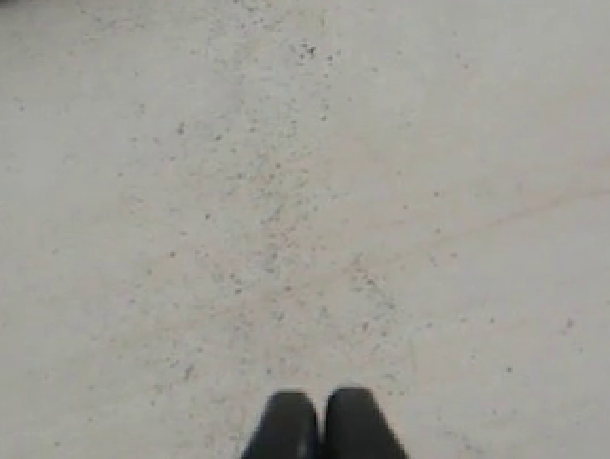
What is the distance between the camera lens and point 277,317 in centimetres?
20.5

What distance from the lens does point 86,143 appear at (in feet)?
0.783

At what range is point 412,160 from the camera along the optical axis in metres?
0.214

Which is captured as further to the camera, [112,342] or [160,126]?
[160,126]

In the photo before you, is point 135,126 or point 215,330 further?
point 135,126

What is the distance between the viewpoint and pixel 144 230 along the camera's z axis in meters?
0.223

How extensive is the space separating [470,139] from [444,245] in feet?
0.089

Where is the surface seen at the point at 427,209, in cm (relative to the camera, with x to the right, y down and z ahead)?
(2.7, -0.4, 20.8)

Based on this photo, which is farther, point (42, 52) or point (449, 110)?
point (42, 52)

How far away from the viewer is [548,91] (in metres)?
0.213

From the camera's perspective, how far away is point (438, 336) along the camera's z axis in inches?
7.66

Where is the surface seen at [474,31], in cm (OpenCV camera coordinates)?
(4.1, -4.8, 22.5)

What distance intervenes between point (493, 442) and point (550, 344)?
2.3cm

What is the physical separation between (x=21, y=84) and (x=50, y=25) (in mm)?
19

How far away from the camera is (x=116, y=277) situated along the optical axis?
0.721 ft

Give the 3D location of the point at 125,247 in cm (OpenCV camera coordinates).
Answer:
(-4.2, 0.4, 22.3)

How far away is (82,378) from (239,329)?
0.122 feet

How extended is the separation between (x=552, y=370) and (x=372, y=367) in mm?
36

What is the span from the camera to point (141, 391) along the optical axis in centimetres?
20.6

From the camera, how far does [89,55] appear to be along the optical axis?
9.87 inches

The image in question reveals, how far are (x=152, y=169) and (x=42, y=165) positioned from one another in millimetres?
30
